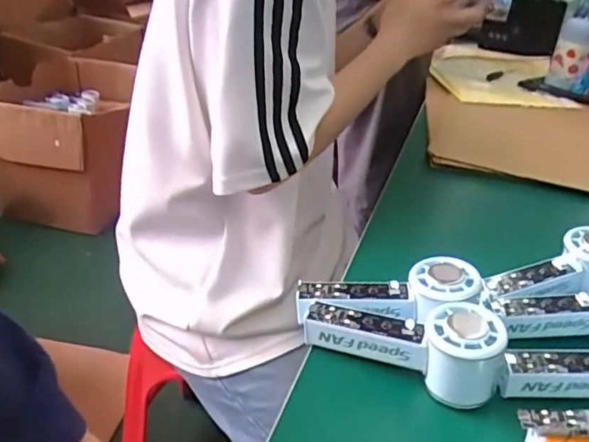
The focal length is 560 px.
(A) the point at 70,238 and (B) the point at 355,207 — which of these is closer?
(B) the point at 355,207

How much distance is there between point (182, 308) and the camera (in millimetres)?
694

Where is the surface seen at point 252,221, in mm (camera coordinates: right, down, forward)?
(-52, 1, 698)

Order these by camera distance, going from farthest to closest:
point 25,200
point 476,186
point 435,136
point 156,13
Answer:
point 25,200, point 435,136, point 476,186, point 156,13

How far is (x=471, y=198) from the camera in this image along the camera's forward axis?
2.625ft

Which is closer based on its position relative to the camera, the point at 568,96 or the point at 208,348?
the point at 208,348

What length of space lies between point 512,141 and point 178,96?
703mm

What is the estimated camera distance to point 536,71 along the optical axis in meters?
1.276

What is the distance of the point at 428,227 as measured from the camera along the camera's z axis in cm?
84.3

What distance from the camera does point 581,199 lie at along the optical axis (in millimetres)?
764

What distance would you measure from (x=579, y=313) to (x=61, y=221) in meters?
1.573

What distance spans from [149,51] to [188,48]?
6.8 centimetres

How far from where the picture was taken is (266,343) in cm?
71.6

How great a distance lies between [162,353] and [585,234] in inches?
21.18

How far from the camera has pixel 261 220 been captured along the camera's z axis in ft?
2.299

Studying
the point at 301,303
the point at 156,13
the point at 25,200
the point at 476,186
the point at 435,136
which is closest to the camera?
the point at 301,303

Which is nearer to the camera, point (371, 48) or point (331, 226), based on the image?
point (371, 48)

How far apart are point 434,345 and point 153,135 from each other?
41.3 cm

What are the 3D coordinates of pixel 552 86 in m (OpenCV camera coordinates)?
(0.558, -0.290, 1.166)

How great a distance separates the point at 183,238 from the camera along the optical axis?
2.257 feet

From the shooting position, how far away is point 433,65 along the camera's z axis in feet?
3.858

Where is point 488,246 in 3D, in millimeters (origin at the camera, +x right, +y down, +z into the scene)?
(292, 39, 821)

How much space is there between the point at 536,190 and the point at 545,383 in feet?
1.406
